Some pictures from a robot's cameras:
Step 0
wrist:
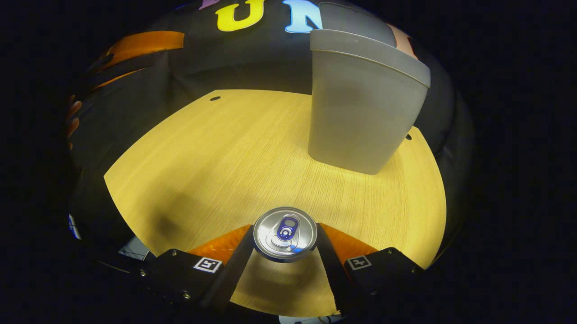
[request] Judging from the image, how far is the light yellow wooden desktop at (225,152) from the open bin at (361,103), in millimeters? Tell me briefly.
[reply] About 289 mm, straight-line.
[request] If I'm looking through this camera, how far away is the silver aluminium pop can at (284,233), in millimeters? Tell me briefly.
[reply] Around 119 mm.
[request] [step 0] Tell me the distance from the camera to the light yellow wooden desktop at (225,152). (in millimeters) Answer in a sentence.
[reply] I'd say 305 mm.
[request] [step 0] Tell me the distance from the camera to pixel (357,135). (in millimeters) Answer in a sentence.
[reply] Its depth is about 222 mm.
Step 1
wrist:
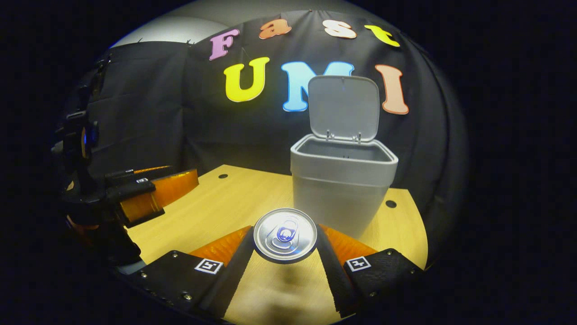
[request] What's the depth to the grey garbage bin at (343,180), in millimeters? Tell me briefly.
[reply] About 213 mm from the camera.
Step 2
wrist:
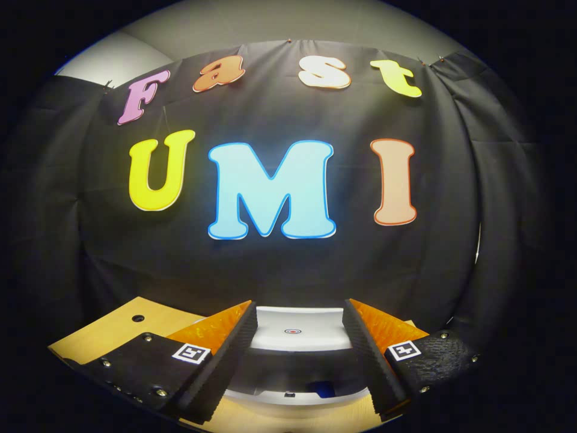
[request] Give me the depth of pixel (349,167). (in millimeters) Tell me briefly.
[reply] 480 mm from the camera.
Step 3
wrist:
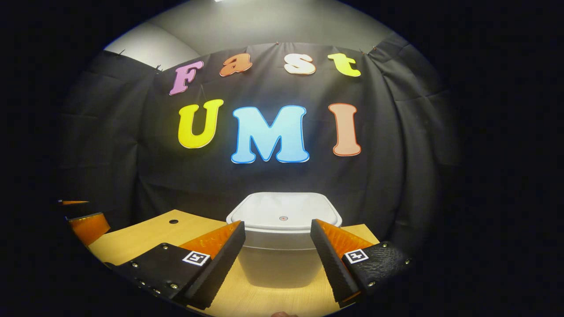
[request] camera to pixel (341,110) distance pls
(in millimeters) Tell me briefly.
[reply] 590 mm or so.
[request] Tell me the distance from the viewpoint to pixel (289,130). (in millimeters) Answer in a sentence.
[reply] Pixel (289,130) sits about 590 mm away.
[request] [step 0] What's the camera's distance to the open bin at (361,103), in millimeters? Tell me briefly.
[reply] 173 mm, roughly.
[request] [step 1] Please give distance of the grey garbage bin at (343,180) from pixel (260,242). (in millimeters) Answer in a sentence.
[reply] It's about 159 mm.
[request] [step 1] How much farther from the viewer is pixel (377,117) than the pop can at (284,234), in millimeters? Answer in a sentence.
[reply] Depth difference is 173 mm.
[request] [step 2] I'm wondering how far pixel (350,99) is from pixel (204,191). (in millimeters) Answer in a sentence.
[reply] It's about 535 mm.
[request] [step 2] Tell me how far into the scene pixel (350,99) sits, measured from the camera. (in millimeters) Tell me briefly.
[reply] Close to 463 mm.
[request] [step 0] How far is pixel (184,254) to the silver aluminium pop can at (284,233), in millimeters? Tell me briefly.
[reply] Roughly 91 mm in a straight line.
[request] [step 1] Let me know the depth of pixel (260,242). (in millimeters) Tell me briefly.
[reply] Roughly 122 mm.
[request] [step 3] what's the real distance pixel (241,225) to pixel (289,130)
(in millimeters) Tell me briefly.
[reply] Estimated: 517 mm.
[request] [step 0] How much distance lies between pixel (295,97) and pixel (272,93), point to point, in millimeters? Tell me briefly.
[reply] roughly 116 mm
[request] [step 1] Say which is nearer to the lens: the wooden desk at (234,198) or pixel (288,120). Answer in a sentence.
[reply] That would be the wooden desk at (234,198).
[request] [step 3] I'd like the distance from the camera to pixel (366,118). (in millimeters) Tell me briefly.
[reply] 588 mm or so.
